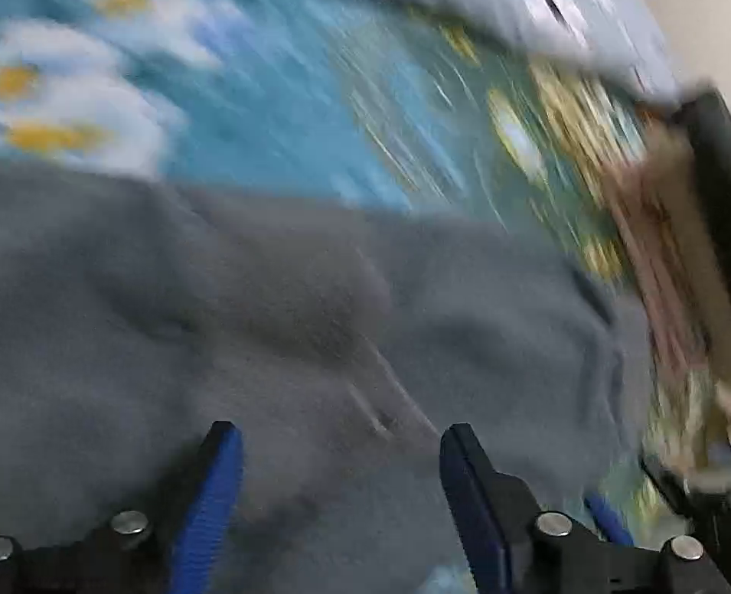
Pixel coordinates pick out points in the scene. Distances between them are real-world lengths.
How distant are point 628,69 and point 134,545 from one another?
0.78 metres

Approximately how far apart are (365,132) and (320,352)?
0.450 ft

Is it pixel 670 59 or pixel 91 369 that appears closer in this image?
pixel 91 369

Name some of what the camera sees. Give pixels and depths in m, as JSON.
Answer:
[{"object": "grey garment", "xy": [38, 351], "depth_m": 0.114}, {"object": "teal floral bedspread", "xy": [252, 99], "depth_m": 0.206}]

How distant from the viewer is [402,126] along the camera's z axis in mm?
276

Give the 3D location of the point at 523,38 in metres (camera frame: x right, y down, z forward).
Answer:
(0.144, -0.230, 0.356)

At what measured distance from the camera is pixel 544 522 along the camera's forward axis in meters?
0.07

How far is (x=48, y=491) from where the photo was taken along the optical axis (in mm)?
103

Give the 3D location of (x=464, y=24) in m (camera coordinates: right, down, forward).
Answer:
(0.081, -0.214, 0.318)

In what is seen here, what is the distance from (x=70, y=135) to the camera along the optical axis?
0.15 m

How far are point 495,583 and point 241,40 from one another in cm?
23.9

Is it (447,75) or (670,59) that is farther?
(670,59)

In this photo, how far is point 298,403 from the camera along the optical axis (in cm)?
16.9

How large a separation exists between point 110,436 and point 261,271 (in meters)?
0.08

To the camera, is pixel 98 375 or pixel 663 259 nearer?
pixel 98 375

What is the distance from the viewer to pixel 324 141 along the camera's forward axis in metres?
0.23

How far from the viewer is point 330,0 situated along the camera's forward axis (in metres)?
0.24

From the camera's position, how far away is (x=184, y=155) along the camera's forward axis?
18.1 cm
